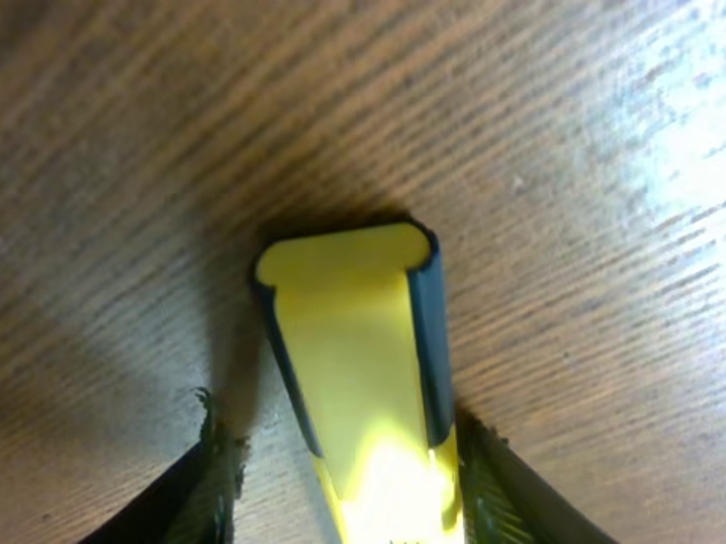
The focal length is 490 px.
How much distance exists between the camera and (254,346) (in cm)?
7.9

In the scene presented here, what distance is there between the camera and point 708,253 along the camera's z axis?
70 mm

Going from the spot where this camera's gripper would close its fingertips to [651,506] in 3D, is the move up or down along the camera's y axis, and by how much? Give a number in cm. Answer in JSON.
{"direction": "down", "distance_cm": 1.8}

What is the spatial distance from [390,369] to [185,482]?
0.110 feet

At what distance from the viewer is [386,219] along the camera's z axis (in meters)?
0.066

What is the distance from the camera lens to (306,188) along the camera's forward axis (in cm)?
6.3

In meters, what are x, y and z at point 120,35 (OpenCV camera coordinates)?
(-0.026, -0.025, 0.052)

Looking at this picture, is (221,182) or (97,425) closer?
(221,182)

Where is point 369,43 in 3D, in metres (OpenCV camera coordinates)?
(0.001, -0.025, 0.053)

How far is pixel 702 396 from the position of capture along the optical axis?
0.088 metres

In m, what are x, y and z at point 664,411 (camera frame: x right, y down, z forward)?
(0.055, 0.026, 0.091)

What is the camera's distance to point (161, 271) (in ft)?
0.231

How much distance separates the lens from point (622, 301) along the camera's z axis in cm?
7.5

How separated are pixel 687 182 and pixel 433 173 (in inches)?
1.29

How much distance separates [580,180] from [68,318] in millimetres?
77

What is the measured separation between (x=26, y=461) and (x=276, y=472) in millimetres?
51

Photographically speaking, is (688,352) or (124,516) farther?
(688,352)

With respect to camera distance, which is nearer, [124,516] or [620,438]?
[124,516]

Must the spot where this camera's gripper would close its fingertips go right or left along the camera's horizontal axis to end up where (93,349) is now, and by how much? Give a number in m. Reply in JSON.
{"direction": "left", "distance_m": 0.042}

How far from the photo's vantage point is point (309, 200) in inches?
2.51

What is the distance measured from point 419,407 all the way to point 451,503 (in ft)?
0.098

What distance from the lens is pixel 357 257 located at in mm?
61

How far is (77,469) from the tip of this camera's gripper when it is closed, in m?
0.057

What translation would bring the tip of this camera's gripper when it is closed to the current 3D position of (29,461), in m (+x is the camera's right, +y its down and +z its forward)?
(-0.066, 0.004, 0.003)

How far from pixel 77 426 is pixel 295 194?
0.066 metres
